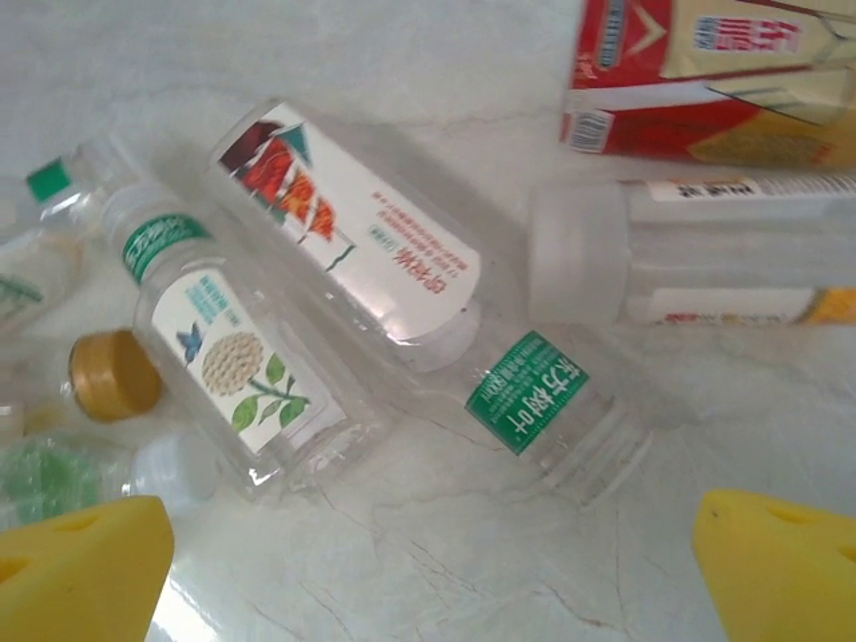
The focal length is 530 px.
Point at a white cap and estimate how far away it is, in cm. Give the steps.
Position in the image: (578, 224)
Endpoints: (577, 186), (580, 322)
Span in pixels = sqrt((580 - 577)^2 + (322 - 186)^2) = 136 px
Actual span: about 5.4 cm
Distance = focal length * actual span / span in pixels = 530 * 5.4 / 136 = 21.0 cm
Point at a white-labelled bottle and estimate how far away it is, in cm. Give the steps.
Position in the image: (753, 253)
Endpoints: (691, 183), (693, 324)
Span in pixels = sqrt((693 - 691)^2 + (324 - 183)^2) = 141 px
Actual span: about 5.3 cm
Distance = focal length * actual span / span in pixels = 530 * 5.3 / 141 = 19.9 cm
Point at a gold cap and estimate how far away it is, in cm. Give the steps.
Position in the image: (114, 377)
Endpoints: (102, 334), (126, 417)
Span in pixels = sqrt((126 - 102)^2 + (417 - 334)^2) = 86 px
Actual span: about 3.7 cm
Distance = focal length * actual span / span in pixels = 530 * 3.7 / 86 = 22.8 cm
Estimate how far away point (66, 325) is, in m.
0.273
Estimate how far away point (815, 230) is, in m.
0.183
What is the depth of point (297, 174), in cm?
20.3
